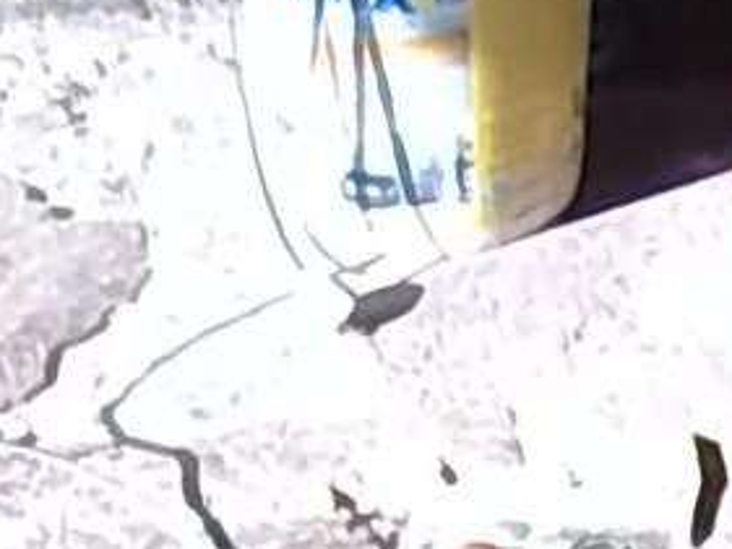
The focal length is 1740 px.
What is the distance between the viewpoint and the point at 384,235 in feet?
4.741

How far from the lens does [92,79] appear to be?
1.816 m

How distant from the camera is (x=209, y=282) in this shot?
1466 millimetres

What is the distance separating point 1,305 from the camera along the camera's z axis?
1411mm

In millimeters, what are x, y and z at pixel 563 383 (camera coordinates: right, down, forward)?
(148, 82, 1296)

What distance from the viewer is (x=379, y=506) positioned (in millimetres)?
1195

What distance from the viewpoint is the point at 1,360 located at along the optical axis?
4.435 ft

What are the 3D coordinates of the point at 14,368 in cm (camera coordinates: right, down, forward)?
(-26.6, 7.1, 134.7)

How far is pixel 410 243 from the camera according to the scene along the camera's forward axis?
1449mm

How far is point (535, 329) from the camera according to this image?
4.446 feet

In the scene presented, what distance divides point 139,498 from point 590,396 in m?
0.332

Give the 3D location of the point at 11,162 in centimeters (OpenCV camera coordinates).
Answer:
(-33.0, -10.5, 165.1)

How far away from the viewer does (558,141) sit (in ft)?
4.751
